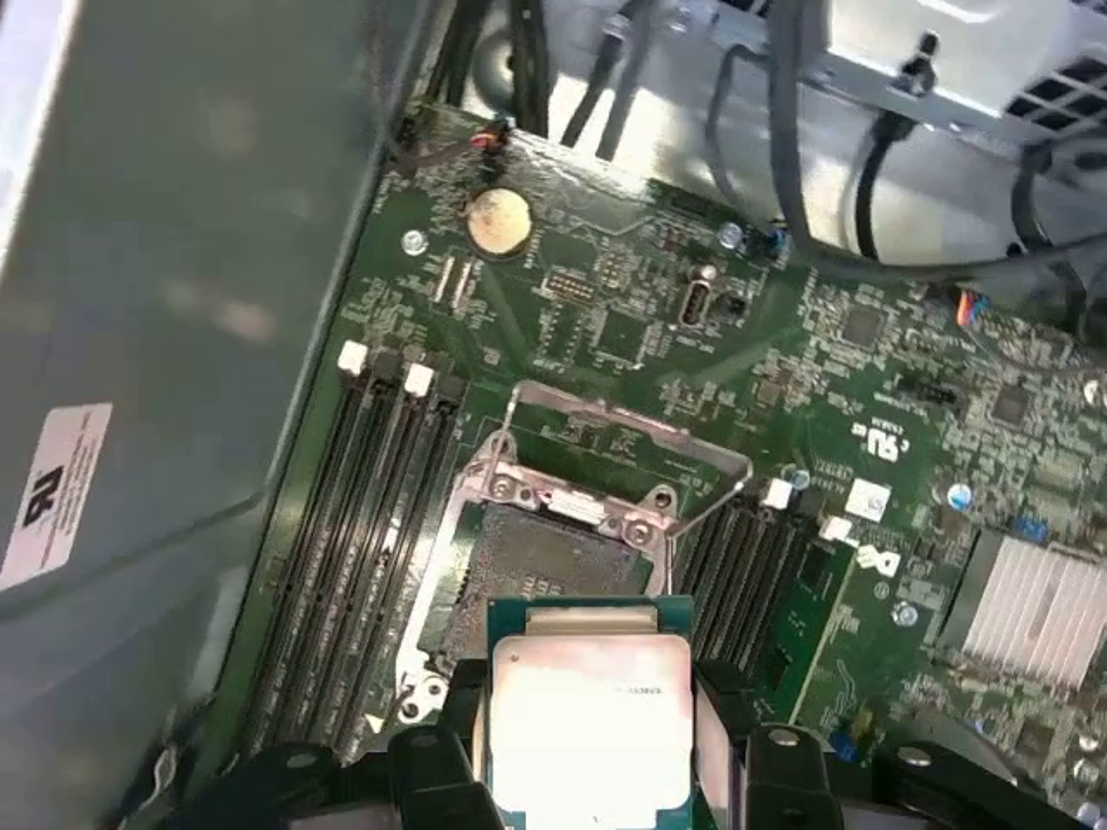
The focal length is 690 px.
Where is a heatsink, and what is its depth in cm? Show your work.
Pixel: (1028, 614)
Edge pixels: (1010, 672), (1051, 549)
Size in pixels = √((1051 − 1010)² + (672 − 549)²) = 130 px
Physical size ≈ 4.3 cm
Distance from the camera = focal length × physical size / size in pixels = 690 × 4.3 / 130 = 22.8 cm
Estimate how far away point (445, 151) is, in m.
0.215
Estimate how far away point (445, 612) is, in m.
0.225
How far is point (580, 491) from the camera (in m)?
0.220
